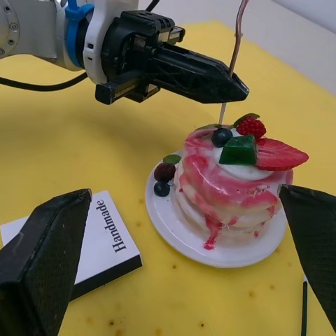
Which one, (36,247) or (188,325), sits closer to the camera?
(36,247)

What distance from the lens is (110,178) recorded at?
0.838 feet

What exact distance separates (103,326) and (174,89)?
0.573ft

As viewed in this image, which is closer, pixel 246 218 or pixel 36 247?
pixel 36 247

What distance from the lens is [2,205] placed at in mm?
224

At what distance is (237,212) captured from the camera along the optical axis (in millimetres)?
184

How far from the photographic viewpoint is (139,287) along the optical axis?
0.643 ft

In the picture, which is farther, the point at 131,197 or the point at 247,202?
the point at 131,197

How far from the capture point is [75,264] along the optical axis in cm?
8.5

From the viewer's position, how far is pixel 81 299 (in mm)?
186

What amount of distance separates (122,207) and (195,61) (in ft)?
0.436

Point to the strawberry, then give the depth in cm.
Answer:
(276, 154), 17.9 cm

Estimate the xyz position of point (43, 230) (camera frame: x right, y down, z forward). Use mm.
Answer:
(-31, 16, 68)

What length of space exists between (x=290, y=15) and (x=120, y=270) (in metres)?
0.721

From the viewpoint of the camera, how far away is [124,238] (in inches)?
8.20

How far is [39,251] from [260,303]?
0.610ft

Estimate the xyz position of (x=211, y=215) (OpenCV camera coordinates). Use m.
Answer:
(0.030, 0.033, 0.191)

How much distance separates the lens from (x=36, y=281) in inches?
2.37
